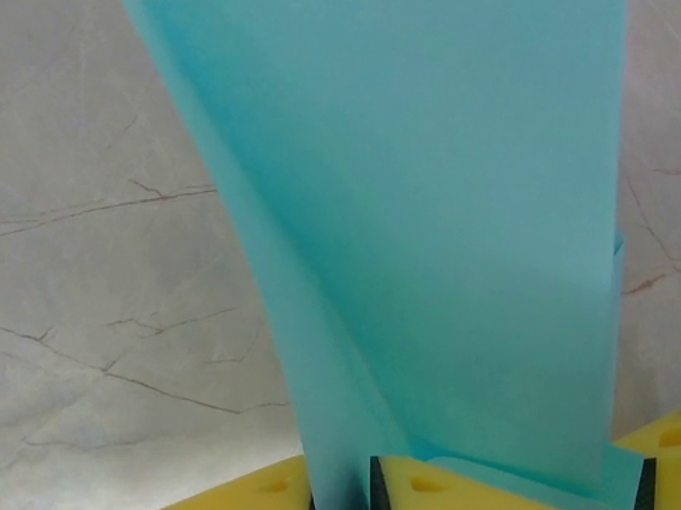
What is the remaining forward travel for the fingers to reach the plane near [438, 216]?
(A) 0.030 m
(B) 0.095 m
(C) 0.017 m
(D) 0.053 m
D

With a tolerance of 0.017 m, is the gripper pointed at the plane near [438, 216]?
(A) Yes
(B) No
B

